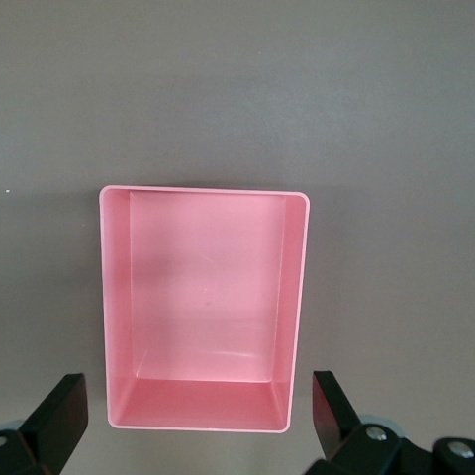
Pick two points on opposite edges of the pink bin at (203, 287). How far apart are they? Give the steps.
Real size ≈ 32.5 cm
Opposite edges: (198, 429), (204, 189)
Apparent size = √((204 - 198)² + (429 - 189)²) = 240 px
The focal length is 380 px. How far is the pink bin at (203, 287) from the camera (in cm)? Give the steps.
Depth = focal length · real size / apparent size = 380 · 32.5 / 240 = 51.5 cm
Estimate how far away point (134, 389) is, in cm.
57.6
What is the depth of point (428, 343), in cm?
58.6
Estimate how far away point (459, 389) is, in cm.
60.4
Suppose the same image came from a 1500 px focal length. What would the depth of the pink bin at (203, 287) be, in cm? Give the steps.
Depth = focal length · real size / apparent size = 1500 · 32.5 / 240 = 203.1 cm
